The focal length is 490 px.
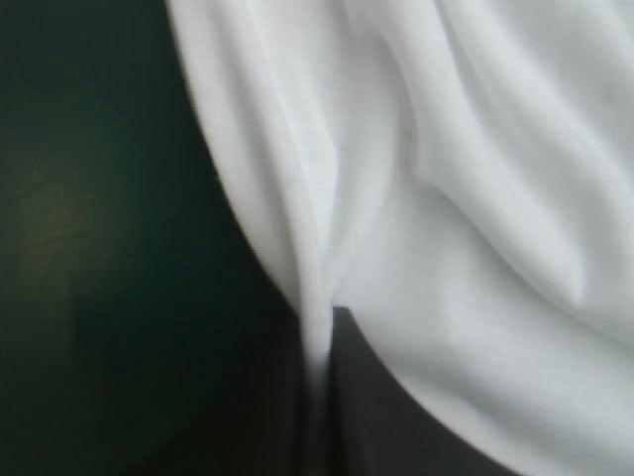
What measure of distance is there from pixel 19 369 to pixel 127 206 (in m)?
0.05

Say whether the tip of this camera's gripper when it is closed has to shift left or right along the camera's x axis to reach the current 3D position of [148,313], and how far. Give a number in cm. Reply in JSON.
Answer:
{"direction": "left", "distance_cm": 4.1}

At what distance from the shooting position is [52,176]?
11.1cm

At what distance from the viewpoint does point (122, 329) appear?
0.391 ft

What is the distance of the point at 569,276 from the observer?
121 mm

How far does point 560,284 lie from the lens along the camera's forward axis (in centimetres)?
12.1

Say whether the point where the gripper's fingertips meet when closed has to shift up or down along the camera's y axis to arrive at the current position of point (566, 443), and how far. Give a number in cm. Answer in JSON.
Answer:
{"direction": "down", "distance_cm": 2.9}

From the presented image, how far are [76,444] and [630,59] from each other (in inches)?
6.44

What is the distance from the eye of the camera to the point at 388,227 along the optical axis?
0.12 metres

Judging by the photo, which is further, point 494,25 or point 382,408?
point 494,25

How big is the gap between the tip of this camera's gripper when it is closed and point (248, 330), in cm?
1.8

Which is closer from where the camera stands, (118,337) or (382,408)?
(382,408)

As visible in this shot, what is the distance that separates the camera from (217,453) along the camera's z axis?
6.2 centimetres

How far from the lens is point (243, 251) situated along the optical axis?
0.386 ft

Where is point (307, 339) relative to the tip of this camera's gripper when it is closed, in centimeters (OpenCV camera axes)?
(-0.3, -0.5, -1.7)

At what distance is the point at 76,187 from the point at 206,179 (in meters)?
0.03

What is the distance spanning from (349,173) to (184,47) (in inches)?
1.82

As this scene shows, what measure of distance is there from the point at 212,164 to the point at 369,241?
0.04 m

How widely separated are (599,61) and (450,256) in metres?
0.06

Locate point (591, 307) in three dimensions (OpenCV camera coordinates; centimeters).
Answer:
(6.9, 2.4, 12.3)

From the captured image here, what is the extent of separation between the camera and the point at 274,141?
11.2 cm

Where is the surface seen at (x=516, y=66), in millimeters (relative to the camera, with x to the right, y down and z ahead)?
(48, -35, 116)

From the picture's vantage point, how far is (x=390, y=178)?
11.8 cm

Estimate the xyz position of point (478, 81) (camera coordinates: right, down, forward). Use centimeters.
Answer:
(3.9, -3.1, 11.6)
